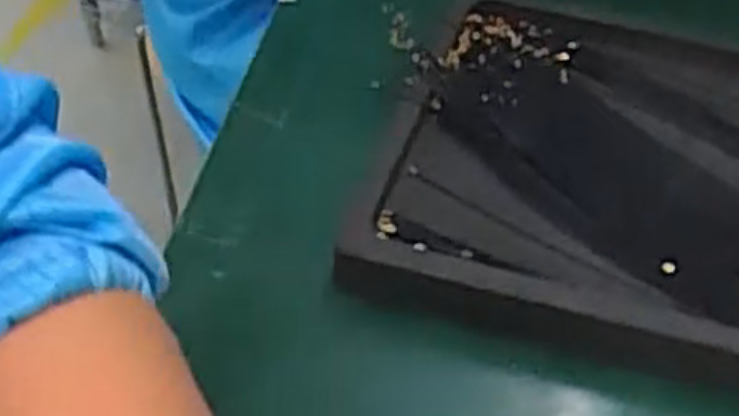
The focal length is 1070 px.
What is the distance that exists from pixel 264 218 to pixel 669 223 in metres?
0.141

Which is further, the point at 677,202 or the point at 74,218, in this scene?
the point at 677,202

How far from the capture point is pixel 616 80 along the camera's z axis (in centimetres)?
42.1

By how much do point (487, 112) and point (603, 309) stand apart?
98 mm

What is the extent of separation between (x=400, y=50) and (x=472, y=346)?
5.18 inches

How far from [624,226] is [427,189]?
0.232ft

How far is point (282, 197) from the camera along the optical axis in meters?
0.389

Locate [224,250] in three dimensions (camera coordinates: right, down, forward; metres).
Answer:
(-0.049, 0.014, 0.377)

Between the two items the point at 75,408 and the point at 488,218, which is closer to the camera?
the point at 75,408

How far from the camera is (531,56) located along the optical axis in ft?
1.395

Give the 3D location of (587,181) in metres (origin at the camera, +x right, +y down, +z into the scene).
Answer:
(0.079, -0.009, 0.381)

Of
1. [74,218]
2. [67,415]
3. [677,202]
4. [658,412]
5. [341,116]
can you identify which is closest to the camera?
[67,415]

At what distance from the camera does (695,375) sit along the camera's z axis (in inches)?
12.79

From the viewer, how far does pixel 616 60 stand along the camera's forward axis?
427 mm

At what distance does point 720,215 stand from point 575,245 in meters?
0.056

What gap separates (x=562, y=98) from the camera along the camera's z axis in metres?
0.409

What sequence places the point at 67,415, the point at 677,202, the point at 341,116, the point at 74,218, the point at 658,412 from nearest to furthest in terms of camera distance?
the point at 67,415
the point at 74,218
the point at 658,412
the point at 677,202
the point at 341,116

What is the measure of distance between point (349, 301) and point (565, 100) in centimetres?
12.3

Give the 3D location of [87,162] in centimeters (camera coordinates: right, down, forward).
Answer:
(-7.3, -1.2, 28.8)

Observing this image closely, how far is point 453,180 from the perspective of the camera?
0.383 meters

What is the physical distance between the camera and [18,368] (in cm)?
23.9

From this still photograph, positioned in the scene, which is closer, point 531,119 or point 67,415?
point 67,415

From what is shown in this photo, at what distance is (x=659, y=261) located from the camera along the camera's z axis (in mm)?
352
